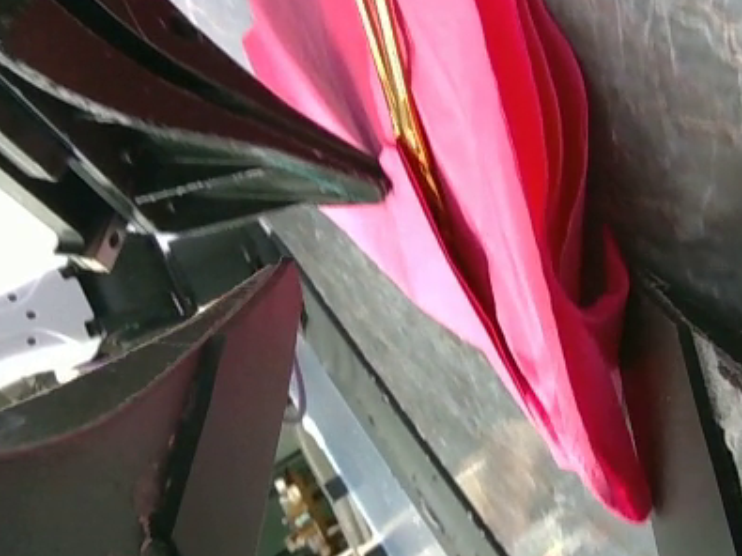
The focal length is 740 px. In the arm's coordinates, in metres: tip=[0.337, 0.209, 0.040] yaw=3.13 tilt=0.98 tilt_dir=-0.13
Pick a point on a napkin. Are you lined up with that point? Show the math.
Napkin: at (474, 19)
Where the gripper would land if it went straight down: (570, 220)
Error right in the image ≈ -0.020 m
Error up in the image ≈ 0.045 m
Image right, in the arm's axes = (cos(yaw), sin(yaw)) = (cos(3.13), sin(3.13)) = (-1.000, 0.012)
Image up, in the arm's axes = (-sin(yaw), cos(yaw)) = (-0.012, -1.000)
Move = error right · image right + error up · image up = -0.020 · (-1.000, 0.012) + 0.045 · (-0.012, -1.000) = (0.019, -0.045) m
New position = tip + move = (0.337, 0.209) + (0.019, -0.045) = (0.356, 0.164) m
Distance to move = √(0.019² + (-0.045)²) = 0.049 m
Lined up (within 0.02 m)? 0.049 ≥ 0.02, so no
